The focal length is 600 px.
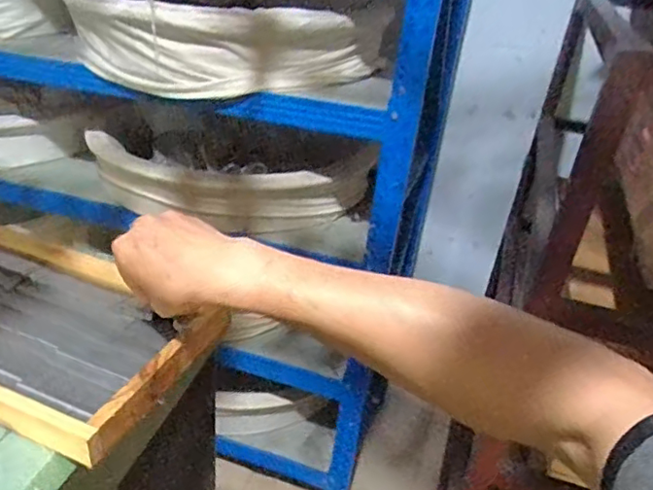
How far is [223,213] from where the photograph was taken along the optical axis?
146.0 centimetres

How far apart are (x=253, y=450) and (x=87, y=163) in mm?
1039

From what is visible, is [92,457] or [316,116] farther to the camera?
[316,116]

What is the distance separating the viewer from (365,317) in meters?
0.382

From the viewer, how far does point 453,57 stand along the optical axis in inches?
72.54

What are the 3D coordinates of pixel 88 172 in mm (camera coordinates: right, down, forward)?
(-724, -220, 1784)

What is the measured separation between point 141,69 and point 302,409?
1062 mm

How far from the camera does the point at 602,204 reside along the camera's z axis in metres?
1.331

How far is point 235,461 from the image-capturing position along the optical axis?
74.93 inches

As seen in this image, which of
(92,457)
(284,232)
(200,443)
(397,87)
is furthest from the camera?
(284,232)

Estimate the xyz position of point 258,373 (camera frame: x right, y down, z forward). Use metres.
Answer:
(-0.207, 0.393, 1.790)

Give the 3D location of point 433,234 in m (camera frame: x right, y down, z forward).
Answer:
(0.400, -0.034, 2.322)

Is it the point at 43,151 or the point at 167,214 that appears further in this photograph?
the point at 43,151

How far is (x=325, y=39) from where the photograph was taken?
134.9 cm

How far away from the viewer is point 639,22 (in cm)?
168.7

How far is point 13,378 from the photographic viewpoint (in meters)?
0.446

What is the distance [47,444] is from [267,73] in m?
1.089

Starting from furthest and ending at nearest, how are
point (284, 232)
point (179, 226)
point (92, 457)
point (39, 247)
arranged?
point (284, 232) > point (39, 247) > point (179, 226) > point (92, 457)

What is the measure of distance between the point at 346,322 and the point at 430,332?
0.053 m

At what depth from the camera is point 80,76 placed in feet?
4.849

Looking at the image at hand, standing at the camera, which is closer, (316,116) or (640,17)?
(316,116)

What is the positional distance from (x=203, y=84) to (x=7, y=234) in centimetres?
82.3

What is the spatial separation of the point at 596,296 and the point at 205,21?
96.8 cm
